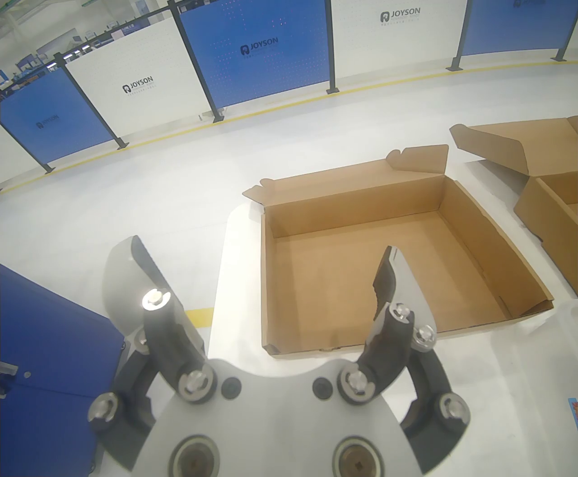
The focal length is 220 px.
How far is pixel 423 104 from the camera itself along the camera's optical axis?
2089 mm

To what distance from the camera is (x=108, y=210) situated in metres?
2.012

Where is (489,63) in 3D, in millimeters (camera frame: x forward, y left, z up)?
(2414, -2650, 2222)

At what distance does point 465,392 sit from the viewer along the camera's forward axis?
221 millimetres

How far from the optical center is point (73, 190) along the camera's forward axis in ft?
8.262

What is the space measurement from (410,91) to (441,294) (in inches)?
115.41

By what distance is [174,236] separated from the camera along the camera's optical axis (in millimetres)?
1587

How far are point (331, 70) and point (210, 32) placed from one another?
4.674ft

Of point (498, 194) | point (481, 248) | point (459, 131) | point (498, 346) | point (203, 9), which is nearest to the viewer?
point (498, 346)

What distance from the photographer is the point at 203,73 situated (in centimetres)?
251.9

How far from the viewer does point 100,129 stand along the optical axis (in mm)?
2958

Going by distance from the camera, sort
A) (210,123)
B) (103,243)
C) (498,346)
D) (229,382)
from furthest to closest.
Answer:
(210,123) > (103,243) > (498,346) > (229,382)

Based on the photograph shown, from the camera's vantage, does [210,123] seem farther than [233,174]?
Yes

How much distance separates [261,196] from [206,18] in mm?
2840

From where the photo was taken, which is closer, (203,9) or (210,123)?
(203,9)

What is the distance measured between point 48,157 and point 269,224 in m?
4.817

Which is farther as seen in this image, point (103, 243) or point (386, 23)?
point (386, 23)

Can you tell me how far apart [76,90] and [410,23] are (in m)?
4.052

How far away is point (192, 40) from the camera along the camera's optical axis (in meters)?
2.236

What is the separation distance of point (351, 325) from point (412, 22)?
11.057 feet

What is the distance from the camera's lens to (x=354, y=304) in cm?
30.8

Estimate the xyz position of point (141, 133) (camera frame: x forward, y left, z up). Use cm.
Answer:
(312.7, 206.8, 156.6)

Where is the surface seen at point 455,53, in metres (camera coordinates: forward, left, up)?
(2.372, -2.126, 2.242)
